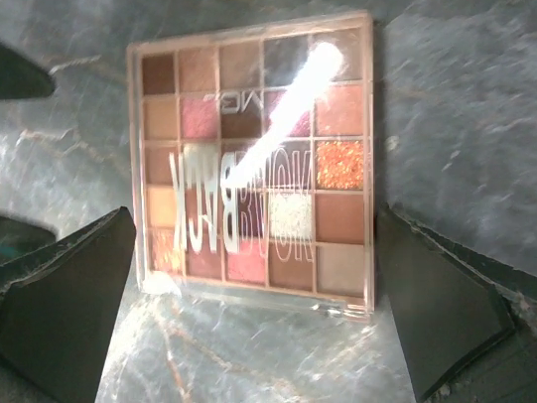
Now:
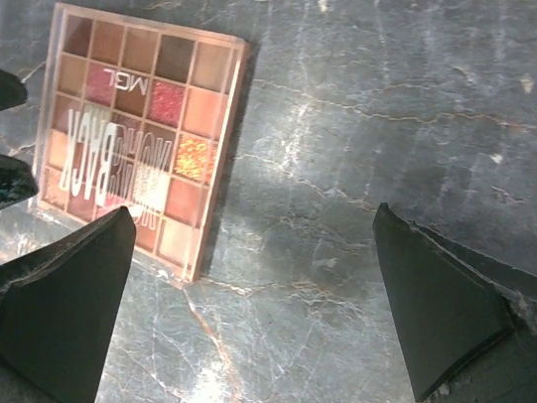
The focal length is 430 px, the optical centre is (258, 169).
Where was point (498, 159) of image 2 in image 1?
hidden
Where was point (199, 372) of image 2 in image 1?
out of view
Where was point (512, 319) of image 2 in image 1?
on the gripper
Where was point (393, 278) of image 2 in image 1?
on the gripper
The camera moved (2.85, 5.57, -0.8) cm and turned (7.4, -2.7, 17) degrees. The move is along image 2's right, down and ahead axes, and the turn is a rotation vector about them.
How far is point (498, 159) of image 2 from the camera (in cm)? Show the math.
In image 1: hidden, so can't triangulate
Depth ≈ 13.6 cm
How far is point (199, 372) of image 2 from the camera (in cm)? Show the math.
In image 1: out of view, so can't triangulate
Depth ≈ 19.5 cm
